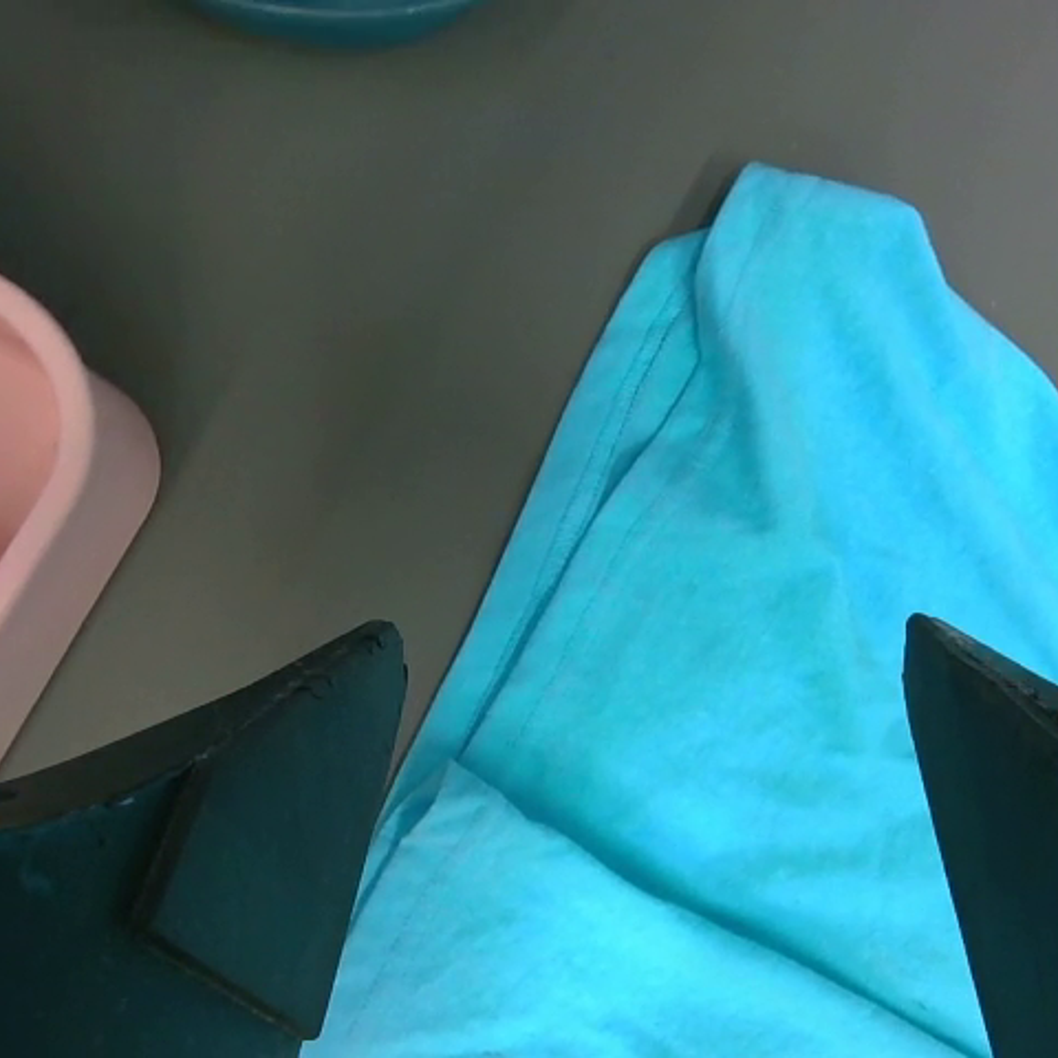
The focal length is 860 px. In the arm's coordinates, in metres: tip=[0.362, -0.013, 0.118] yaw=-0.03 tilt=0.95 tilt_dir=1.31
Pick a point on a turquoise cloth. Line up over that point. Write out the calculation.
Turquoise cloth: pixel (673, 849)
Going straight down, the gripper lands at: (550, 612)
Gap right in the picture ~ 0.037 m
Gap up in the picture ~ -0.071 m
Picture right, in the arm's axes = (cos(yaw), sin(yaw)) = (cos(-0.03), sin(-0.03)) = (1.000, -0.030)
Picture up, in the arm's axes = (-sin(yaw), cos(yaw)) = (0.030, 1.000)
Move = gap right * picture right + gap up * picture up = 0.037 * (1.000, -0.030) + (-0.071) * (0.030, 1.000) = (0.035, -0.072) m
New position = tip + move = (0.362, -0.013) + (0.035, -0.072) = (0.397, -0.085) m
Length of the move = sqrt(0.035**2 + (-0.072)**2) = 0.080 m
Lined up before the move (within 0.02 m)? 0.080 >= 0.02, so no
